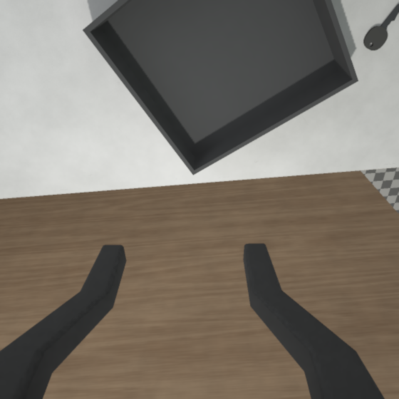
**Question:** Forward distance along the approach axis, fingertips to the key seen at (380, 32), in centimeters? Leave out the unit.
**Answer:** 25.7

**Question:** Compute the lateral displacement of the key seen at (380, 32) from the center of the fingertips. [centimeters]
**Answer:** 19.0 right

